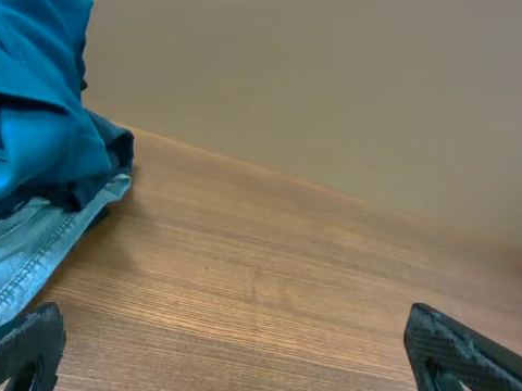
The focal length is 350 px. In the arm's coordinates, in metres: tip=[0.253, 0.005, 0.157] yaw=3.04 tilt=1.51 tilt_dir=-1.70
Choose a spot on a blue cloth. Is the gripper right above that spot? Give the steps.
Blue cloth: pixel (5, 140)
Spot straight below the gripper: below the image
Gap right in the image ~ -0.125 m
Gap up in the image ~ 0.123 m
Image right, in the arm's axes = (cos(yaw), sin(yaw)) = (cos(3.04), sin(3.04)) = (-0.995, 0.101)
Image up, in the arm's axes = (-sin(yaw), cos(yaw)) = (-0.101, -0.995)
Move = gap right * image right + gap up * image up = -0.125 * (-0.995, 0.101) + 0.123 * (-0.101, -0.995) = (0.112, -0.135) m
Goal = tip + move = (0.253, 0.005) + (0.112, -0.135) = (0.365, -0.130) m
Distance to move = sqrt(0.112**2 + (-0.135)**2) = 0.175 m
Lined up (within 0.02 m)? 0.175 >= 0.02, so no
